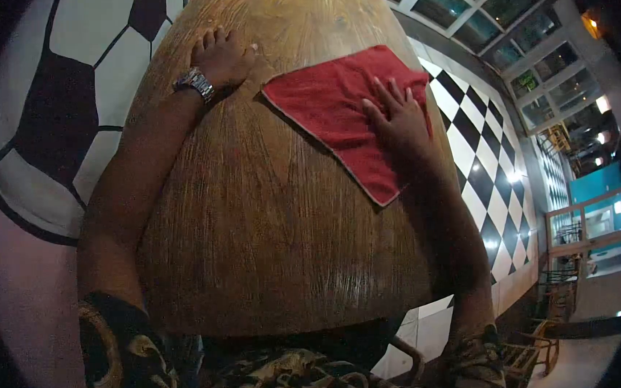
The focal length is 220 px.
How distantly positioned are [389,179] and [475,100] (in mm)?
2596

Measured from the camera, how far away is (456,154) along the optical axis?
146.7 cm

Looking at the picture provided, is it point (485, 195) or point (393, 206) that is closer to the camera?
point (393, 206)

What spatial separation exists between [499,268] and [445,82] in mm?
1866

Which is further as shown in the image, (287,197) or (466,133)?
(466,133)

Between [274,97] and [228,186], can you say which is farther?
[274,97]

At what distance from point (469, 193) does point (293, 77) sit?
5.540 ft

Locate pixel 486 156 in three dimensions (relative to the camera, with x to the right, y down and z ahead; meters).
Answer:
(1.654, -0.355, 1.600)

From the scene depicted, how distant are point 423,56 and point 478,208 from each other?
5.471 feet

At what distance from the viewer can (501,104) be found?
6.871 feet

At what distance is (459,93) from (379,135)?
229.5 centimetres

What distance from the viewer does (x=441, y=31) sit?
224.9cm

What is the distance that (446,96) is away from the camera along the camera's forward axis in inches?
65.09

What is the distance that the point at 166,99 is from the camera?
27.4cm

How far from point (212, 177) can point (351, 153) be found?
0.696 ft

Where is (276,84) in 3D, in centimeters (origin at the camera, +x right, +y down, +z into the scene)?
(-5.7, -18.4, 34.0)

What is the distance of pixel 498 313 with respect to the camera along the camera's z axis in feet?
3.750

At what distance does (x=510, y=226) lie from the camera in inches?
59.41

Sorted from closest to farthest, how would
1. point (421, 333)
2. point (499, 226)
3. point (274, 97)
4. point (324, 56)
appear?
point (274, 97) < point (324, 56) < point (421, 333) < point (499, 226)

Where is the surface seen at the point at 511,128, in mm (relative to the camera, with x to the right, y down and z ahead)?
(2739, -907, 1999)

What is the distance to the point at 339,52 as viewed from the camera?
1.319ft

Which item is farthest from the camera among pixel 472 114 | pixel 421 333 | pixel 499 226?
pixel 472 114

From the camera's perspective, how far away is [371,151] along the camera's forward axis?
0.350 meters
